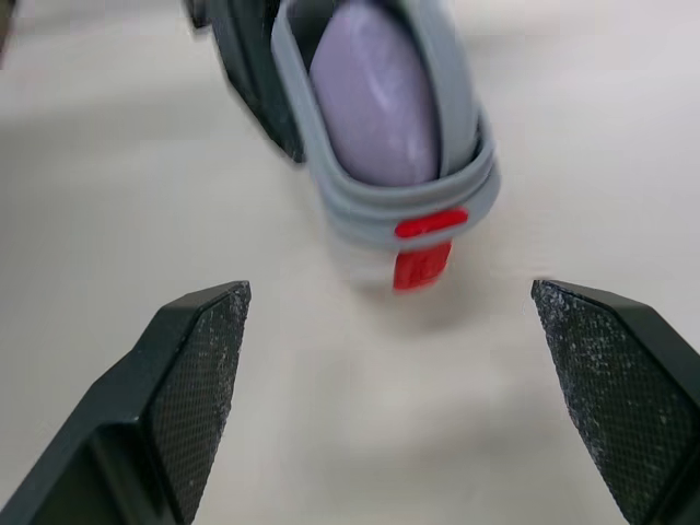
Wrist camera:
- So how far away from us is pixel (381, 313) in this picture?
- 16.2 centimetres
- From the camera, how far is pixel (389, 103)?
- 10.2 centimetres
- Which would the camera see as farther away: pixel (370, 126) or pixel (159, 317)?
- pixel (370, 126)
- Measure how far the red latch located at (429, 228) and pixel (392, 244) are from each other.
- 1.0 centimetres
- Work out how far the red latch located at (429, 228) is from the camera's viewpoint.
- 10.8 centimetres
